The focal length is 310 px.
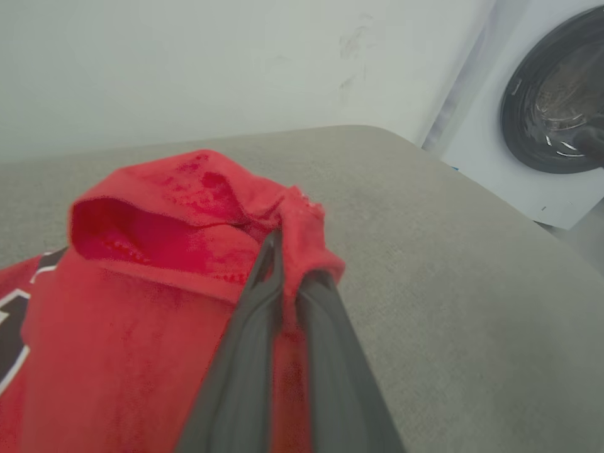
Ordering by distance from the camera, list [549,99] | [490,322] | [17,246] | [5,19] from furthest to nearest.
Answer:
[549,99]
[5,19]
[490,322]
[17,246]

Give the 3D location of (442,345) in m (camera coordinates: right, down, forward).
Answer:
(0.113, 0.096, 0.247)

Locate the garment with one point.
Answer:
(141,263)

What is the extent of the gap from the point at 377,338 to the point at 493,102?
1.040 m

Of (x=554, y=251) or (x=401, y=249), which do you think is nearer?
(x=401, y=249)

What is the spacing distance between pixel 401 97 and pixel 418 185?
1.859ft

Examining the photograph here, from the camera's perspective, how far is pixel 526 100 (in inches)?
34.60

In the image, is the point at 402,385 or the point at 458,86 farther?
the point at 458,86

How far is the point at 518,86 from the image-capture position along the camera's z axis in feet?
2.858

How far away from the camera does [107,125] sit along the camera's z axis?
482mm

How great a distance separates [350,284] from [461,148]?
1013 mm

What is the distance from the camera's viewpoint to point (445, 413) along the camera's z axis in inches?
8.23

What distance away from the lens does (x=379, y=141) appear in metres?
0.542

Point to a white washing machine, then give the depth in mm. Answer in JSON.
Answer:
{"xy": [582, 94], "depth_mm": 843}

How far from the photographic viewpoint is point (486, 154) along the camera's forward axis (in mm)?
1087

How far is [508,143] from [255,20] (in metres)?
0.921

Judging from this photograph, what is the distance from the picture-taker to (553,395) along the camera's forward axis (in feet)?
0.787

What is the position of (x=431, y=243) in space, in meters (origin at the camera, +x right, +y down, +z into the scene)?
(0.143, 0.018, 0.337)

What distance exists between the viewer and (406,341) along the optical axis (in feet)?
0.776
